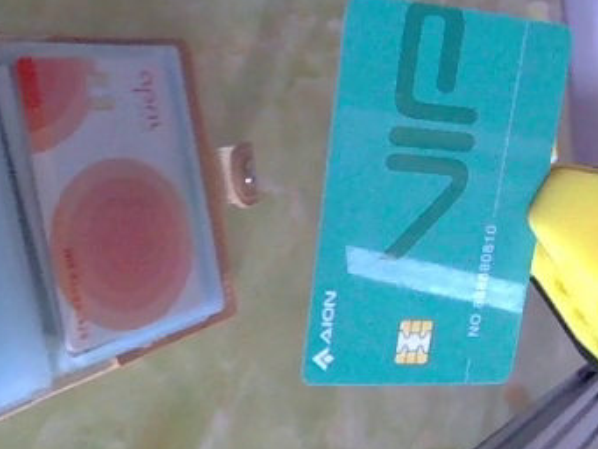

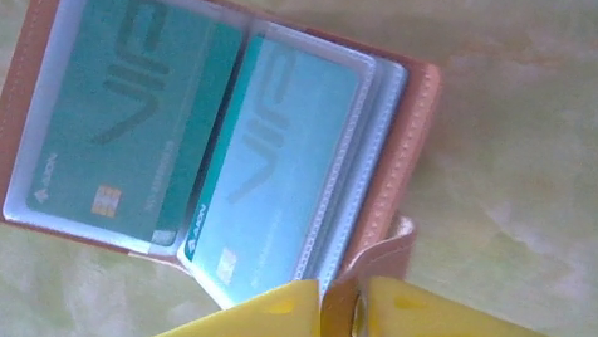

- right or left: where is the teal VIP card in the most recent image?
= left
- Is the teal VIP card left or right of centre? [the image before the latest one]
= right
